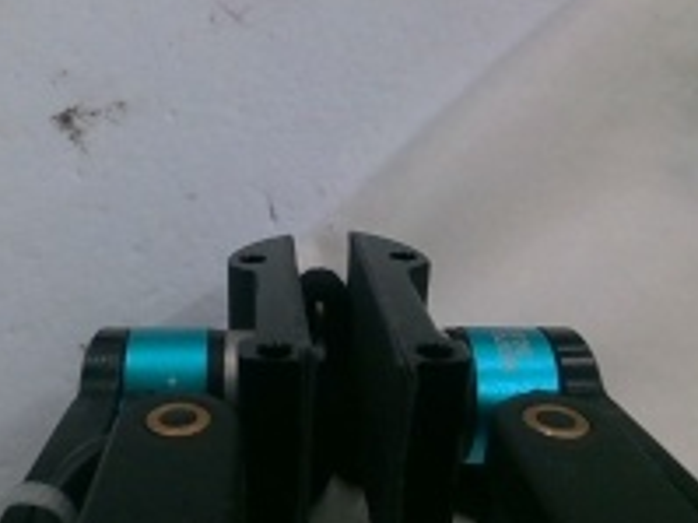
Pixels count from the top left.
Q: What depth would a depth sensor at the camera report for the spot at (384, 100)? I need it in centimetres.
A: 15 centimetres.
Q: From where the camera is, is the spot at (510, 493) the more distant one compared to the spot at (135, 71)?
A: No.
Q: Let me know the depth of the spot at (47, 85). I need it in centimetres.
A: 13 centimetres.
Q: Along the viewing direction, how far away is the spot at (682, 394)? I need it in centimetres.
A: 13 centimetres.
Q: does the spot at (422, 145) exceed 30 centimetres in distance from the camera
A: No.
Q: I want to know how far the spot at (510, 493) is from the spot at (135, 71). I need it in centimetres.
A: 10 centimetres.
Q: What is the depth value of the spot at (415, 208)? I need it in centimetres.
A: 13 centimetres.
